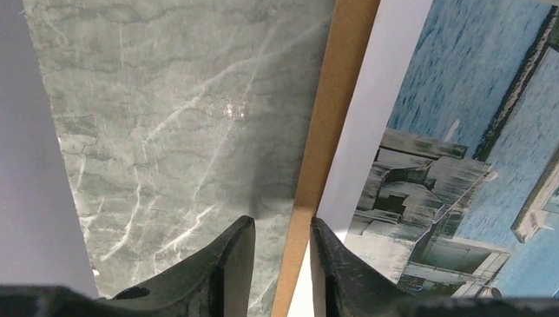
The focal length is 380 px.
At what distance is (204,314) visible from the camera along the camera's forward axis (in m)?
0.067

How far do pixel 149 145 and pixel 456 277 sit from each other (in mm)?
140

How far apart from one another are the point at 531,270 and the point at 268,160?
4.78 inches

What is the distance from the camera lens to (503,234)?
145 millimetres

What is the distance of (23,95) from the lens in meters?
0.141

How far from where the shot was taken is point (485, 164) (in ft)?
0.428

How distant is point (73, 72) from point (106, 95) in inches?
0.50

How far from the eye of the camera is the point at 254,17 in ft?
0.382

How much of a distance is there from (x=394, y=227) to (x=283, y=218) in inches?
1.80

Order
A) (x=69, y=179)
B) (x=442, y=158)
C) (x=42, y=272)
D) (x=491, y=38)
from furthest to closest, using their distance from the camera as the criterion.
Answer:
(x=42, y=272) → (x=69, y=179) → (x=442, y=158) → (x=491, y=38)

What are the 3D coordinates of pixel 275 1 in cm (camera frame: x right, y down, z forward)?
(-0.1, -4.6, 11.3)

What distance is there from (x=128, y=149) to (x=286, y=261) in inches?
3.20

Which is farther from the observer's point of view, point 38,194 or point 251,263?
point 38,194

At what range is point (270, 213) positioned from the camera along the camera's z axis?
15.5cm

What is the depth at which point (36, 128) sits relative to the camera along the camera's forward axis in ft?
0.486

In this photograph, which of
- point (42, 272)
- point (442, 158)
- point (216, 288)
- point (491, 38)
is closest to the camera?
point (216, 288)

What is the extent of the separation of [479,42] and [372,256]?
0.304 ft

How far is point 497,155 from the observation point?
0.128m

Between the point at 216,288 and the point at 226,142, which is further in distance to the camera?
the point at 226,142

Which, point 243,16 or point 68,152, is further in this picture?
point 68,152

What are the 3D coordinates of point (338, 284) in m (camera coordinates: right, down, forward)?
(0.013, 0.027, 0.079)

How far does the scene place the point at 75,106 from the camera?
0.460 feet

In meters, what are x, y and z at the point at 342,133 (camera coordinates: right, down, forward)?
(0.022, -0.009, 0.131)
